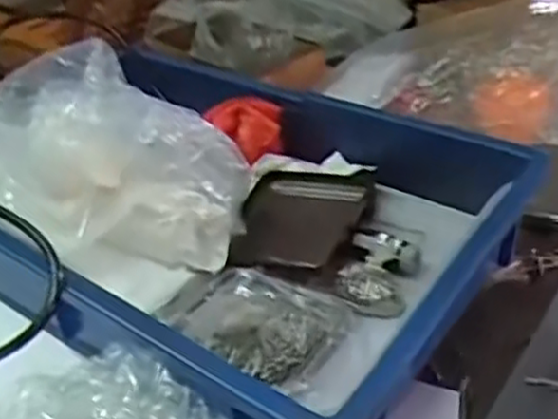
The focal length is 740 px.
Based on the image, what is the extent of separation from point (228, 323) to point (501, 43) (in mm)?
382

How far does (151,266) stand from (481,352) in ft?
0.767

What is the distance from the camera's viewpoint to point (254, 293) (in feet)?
1.705

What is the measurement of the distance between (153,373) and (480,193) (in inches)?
11.53

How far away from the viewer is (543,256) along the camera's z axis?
0.577m

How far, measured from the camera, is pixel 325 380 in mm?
453

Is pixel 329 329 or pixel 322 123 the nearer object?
pixel 329 329

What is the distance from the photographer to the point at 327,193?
1.965ft

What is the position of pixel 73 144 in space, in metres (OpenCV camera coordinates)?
(-0.137, -0.043, 0.498)

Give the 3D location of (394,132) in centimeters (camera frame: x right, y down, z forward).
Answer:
(9.2, -6.1, 59.6)

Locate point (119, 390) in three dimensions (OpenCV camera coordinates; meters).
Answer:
(-0.087, 0.099, 0.401)

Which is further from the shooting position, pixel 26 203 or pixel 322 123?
pixel 322 123

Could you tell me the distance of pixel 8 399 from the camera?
0.428 metres

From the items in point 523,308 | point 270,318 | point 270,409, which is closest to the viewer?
point 270,409

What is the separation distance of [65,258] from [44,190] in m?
0.049

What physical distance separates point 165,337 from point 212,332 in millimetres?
66

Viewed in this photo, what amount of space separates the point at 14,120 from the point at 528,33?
1.356 ft

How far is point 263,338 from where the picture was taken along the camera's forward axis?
1.503 ft

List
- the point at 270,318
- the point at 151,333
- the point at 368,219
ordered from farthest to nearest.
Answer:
the point at 368,219 → the point at 270,318 → the point at 151,333

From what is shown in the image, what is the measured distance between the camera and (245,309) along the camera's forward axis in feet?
1.501

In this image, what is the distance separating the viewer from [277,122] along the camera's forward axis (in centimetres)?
66.1

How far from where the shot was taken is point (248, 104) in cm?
64.6

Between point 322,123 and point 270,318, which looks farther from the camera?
point 322,123
